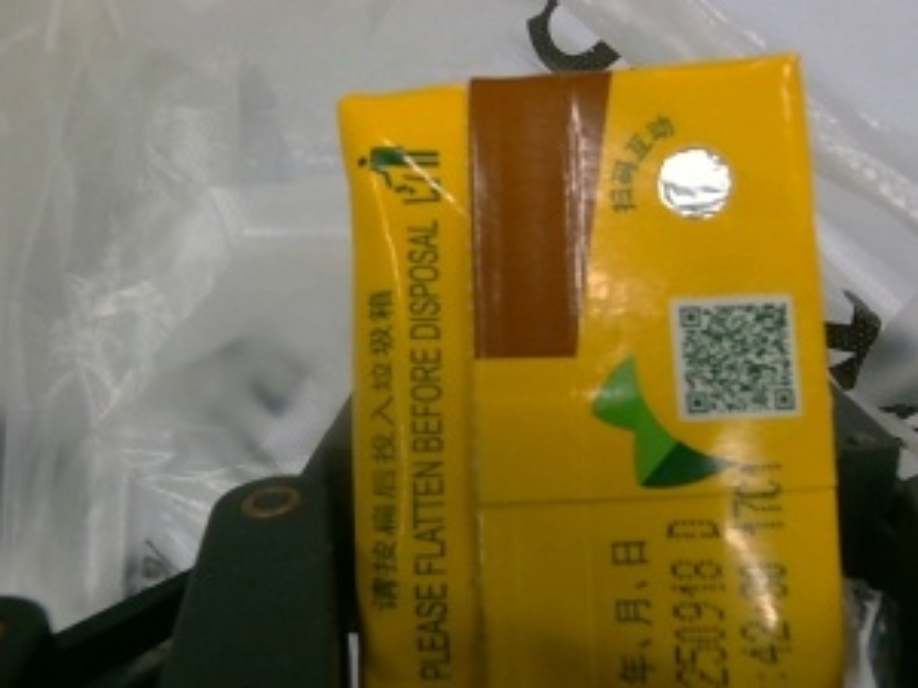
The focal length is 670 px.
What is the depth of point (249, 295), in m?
0.148
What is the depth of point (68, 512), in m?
0.145
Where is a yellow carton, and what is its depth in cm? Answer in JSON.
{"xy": [595, 512], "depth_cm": 5.3}
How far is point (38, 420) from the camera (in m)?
0.141
